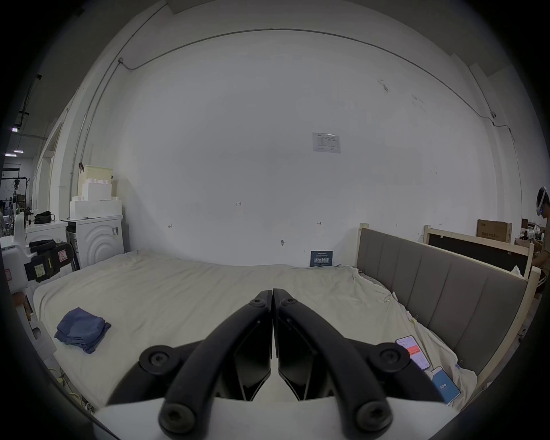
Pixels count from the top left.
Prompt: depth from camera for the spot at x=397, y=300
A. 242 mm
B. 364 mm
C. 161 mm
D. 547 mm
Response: D

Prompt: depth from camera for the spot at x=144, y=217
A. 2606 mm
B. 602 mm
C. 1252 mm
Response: C

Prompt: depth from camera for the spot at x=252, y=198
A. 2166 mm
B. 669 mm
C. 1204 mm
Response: C

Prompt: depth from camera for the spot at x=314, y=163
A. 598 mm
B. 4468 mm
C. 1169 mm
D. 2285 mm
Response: C

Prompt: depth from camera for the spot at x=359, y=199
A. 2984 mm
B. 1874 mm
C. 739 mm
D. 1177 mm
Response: D

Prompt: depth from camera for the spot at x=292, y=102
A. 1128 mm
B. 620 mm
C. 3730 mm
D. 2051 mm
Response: A

